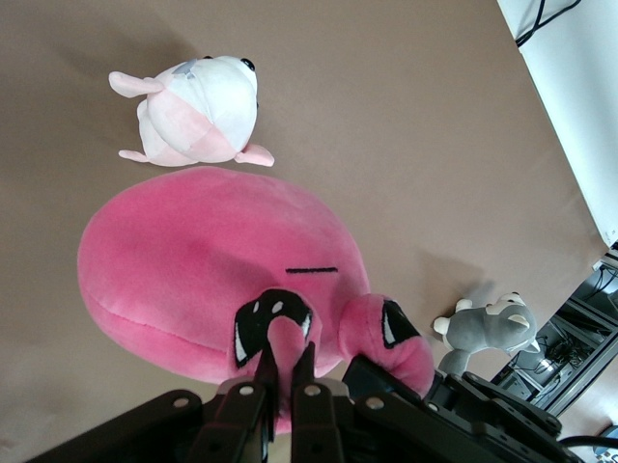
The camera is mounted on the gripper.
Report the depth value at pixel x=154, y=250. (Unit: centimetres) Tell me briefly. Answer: Looking through the camera, pixel x=154, y=250 is about 19.6 centimetres away.
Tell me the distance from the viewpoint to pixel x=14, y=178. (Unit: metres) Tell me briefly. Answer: In camera coordinates, pixel x=14, y=178 has a depth of 0.434 metres.
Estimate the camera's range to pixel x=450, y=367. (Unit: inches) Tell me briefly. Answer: In this image, the depth of pixel x=450, y=367 is roughly 32.8 inches.
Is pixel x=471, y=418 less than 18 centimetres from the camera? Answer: No
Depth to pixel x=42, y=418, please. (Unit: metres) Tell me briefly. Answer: Looking through the camera, pixel x=42, y=418 is about 0.576 metres away.
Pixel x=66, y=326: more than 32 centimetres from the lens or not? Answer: Yes
